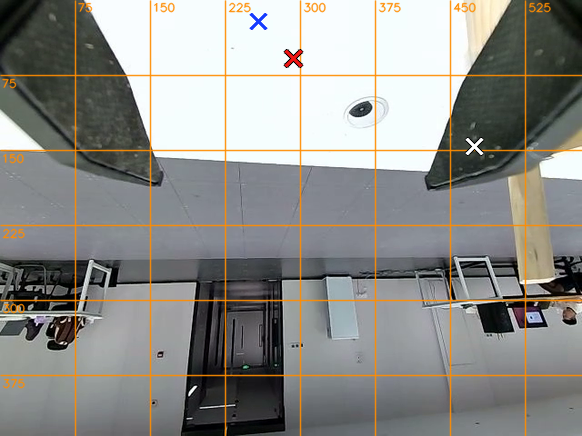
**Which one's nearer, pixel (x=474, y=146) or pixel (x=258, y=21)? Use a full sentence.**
Between pixel (x=474, y=146) and pixel (x=258, y=21), the one that comes first in depth is pixel (x=474, y=146).

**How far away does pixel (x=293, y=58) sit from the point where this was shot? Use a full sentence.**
In this image, the depth of pixel (x=293, y=58) is roughly 0.293 m.

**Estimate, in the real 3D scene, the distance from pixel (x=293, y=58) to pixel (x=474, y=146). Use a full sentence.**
The Euclidean distance from pixel (x=293, y=58) to pixel (x=474, y=146) measures 0.264 m.

